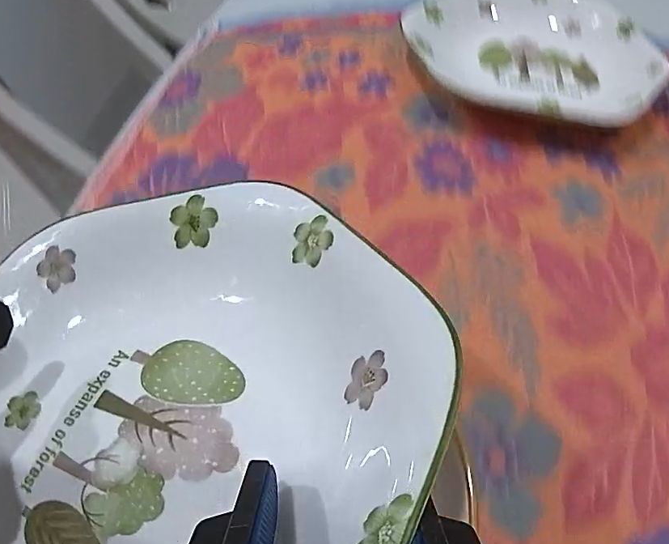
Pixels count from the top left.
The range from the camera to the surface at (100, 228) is 182 mm.
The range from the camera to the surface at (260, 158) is 326 mm.
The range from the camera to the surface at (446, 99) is 325 mm.
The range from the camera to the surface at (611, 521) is 168 mm.
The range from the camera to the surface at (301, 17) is 440 mm.
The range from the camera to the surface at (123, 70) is 1104 mm.
